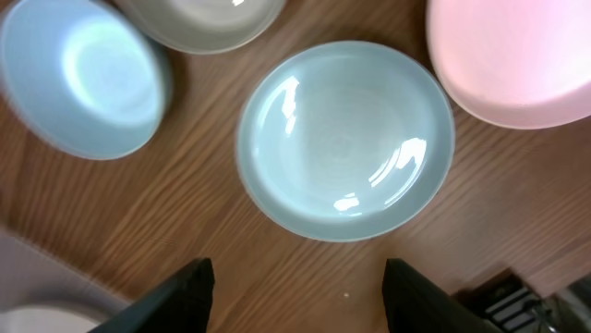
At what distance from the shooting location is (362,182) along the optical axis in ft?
0.955

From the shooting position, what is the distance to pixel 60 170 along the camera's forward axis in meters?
0.304

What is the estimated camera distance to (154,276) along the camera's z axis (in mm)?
360

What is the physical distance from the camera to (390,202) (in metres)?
0.298

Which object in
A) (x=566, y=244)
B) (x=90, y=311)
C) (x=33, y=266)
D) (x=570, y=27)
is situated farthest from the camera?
(x=90, y=311)

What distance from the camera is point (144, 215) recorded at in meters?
0.322

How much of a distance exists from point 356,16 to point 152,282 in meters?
0.366

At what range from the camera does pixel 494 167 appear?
0.919ft

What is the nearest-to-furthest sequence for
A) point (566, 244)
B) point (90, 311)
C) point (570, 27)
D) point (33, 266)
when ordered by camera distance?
point (570, 27)
point (566, 244)
point (33, 266)
point (90, 311)

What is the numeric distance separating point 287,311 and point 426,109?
0.942 feet

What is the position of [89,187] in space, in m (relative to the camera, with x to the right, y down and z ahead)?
(-0.213, 0.023, 0.310)

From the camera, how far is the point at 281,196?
0.302 meters

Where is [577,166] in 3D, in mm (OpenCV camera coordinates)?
(265, 2, 276)

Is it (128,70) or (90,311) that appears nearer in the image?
(128,70)

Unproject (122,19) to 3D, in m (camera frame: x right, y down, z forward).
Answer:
(-0.128, -0.109, 0.223)

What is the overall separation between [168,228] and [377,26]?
0.285 m

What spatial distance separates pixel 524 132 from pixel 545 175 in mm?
53

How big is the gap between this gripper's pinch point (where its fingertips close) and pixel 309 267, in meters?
0.263

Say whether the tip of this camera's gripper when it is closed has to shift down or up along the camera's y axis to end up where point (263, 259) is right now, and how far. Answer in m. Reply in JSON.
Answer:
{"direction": "down", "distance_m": 0.072}

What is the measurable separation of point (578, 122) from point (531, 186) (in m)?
0.067

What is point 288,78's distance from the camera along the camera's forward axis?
252 mm

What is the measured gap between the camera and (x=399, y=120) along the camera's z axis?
0.264 m

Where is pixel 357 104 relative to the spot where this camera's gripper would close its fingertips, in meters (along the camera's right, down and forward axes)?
(0.056, -0.088, 0.165)

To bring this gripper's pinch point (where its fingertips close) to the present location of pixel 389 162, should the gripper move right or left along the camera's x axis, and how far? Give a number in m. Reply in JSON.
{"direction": "right", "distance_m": 0.090}

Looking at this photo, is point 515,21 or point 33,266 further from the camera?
point 33,266

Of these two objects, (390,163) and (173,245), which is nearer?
(390,163)

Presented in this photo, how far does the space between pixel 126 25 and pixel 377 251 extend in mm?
314
